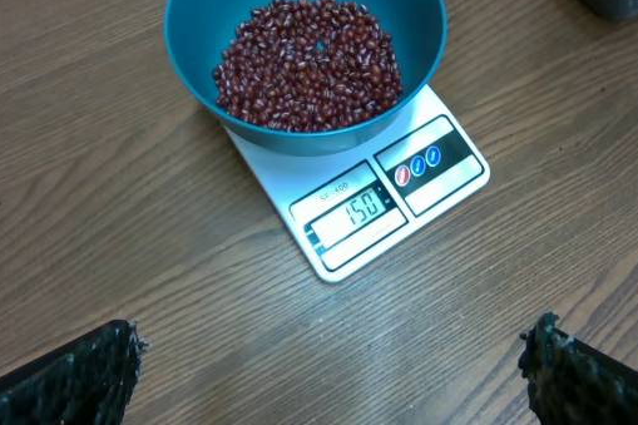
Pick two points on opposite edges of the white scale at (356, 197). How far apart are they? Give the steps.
Physical size ≈ 15.2 cm
Edges: (277, 211), (444, 105)
Size in the image = √((444 - 277)² + (211 - 105)²) = 198 px
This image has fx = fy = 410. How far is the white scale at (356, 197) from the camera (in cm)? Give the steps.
Distance = focal length · physical size / size in the image = 410 · 15.2 / 198 = 31.5 cm
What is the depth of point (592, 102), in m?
0.35
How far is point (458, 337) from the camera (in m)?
0.28
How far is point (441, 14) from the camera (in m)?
0.24
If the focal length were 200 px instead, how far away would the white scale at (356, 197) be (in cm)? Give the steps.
Distance = focal length · physical size / size in the image = 200 · 15.2 / 198 = 15.4 cm
